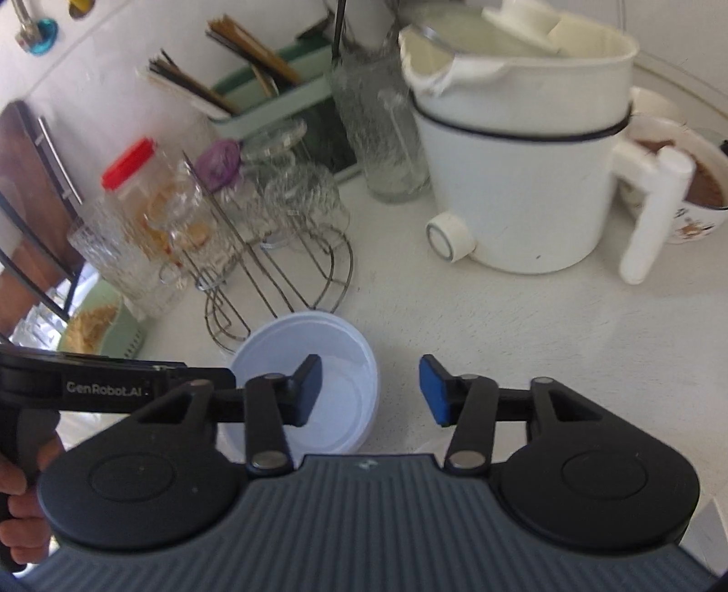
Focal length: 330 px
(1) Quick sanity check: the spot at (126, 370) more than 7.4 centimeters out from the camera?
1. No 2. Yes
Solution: 2. Yes
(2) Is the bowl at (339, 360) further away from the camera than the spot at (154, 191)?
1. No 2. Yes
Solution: 1. No
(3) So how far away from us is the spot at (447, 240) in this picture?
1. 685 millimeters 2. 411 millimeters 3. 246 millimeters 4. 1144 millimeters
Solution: 3. 246 millimeters
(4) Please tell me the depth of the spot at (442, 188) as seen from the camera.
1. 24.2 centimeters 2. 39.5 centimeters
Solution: 1. 24.2 centimeters
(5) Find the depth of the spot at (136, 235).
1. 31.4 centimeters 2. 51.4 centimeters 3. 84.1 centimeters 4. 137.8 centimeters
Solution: 1. 31.4 centimeters
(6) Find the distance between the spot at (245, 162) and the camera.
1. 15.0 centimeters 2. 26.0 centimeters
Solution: 2. 26.0 centimeters
